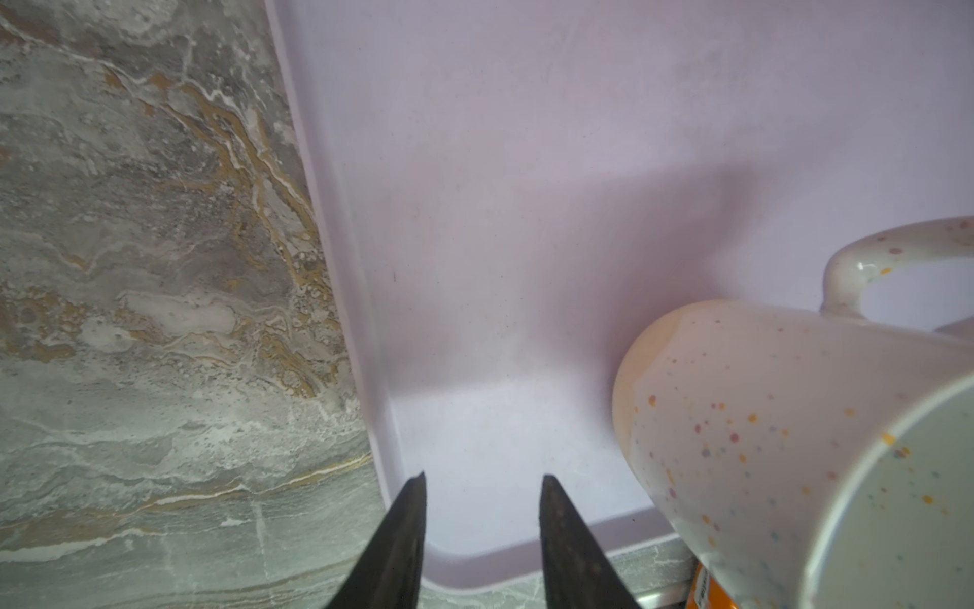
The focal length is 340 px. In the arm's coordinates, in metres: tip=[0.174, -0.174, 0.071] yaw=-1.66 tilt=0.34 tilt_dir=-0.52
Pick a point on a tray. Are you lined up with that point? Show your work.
Tray: pixel (569, 168)
Spot straight below the gripper: (464, 398)
Gap right in the picture ≈ 0.045 m
Gap up in the picture ≈ 0.092 m
Picture right, in the arm's axes = (cos(yaw), sin(yaw)) = (cos(-1.66), sin(-1.66)) = (-0.089, -0.996)
Picture up, in the arm's axes = (-sin(yaw), cos(yaw)) = (0.996, -0.089)
Move = gap right · picture right + gap up · picture up = 0.045 · (-0.089, -0.996) + 0.092 · (0.996, -0.089) = (0.088, -0.053) m
New position = tip + move = (0.174, -0.174) + (0.088, -0.053) = (0.262, -0.227) m
Length of the move = √(0.088² + (-0.053)²) = 0.103 m
Lined up (within 0.02 m)? 0.103 ≥ 0.02, so no
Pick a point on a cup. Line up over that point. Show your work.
Cup: pixel (793, 421)
Spot straight below the gripper: (464, 398)
Gap right in the picture ≈ 0.071 m
Gap up in the picture ≈ 0.025 m (measured parallel to the ground, though from here the point appears below the landing spot)
Picture right, in the arm's axes = (cos(yaw), sin(yaw)) = (cos(-1.66), sin(-1.66)) = (-0.089, -0.996)
Picture up, in the arm's axes = (-sin(yaw), cos(yaw)) = (0.996, -0.089)
Move = gap right · picture right + gap up · picture up = 0.071 · (-0.089, -0.996) + 0.025 · (0.996, -0.089) = (0.019, -0.073) m
New position = tip + move = (0.174, -0.174) + (0.019, -0.073) = (0.193, -0.247) m
Length of the move = √(0.019² + (-0.073)²) = 0.075 m
Lined up already (within 0.02 m)? 0.075 ≥ 0.02, so no
